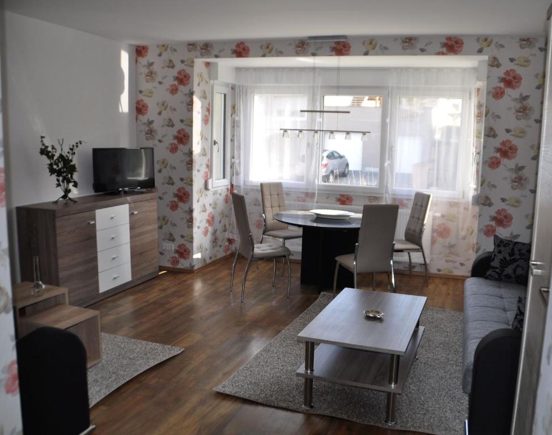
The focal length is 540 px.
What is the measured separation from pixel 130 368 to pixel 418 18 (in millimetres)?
3398

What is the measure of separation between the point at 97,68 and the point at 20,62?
1.00 meters

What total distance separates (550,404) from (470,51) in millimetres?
4111

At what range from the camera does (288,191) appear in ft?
22.4

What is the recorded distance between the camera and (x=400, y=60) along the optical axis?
568cm

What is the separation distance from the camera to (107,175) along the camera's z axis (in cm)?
527

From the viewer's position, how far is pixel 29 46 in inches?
179

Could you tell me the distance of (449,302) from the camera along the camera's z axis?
523cm

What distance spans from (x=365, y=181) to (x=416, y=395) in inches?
144

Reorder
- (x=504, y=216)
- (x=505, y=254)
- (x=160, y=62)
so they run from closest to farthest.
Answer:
1. (x=505, y=254)
2. (x=504, y=216)
3. (x=160, y=62)

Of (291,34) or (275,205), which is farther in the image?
(275,205)

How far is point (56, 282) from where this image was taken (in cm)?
444

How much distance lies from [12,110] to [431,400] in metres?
3.82

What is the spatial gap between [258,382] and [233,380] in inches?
6.3

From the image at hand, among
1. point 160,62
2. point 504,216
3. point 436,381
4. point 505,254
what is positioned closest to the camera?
point 436,381

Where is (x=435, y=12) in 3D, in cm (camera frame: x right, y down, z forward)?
(120, -154, 406)

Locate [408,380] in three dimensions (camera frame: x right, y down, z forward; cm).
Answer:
(85, 104, 347)

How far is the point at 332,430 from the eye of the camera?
2879 mm

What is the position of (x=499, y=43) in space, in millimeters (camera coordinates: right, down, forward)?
(1991, -1550, 4840)

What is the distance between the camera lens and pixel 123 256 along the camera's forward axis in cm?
523

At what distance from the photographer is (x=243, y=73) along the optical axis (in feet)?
22.2

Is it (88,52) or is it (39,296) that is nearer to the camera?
(39,296)
